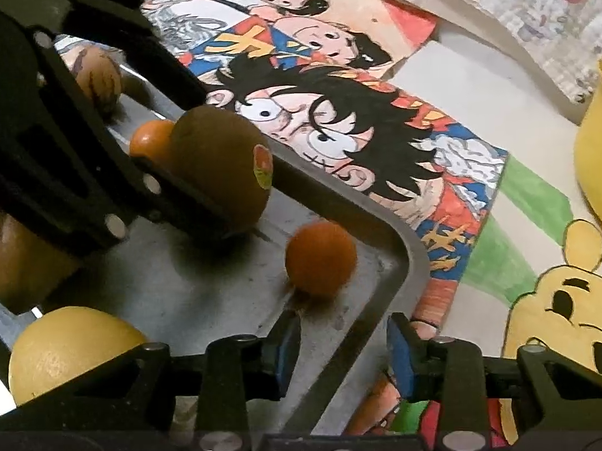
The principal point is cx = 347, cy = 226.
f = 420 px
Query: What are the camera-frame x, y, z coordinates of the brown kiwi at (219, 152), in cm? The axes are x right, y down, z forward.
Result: (-5.6, -3.2, 18.1)
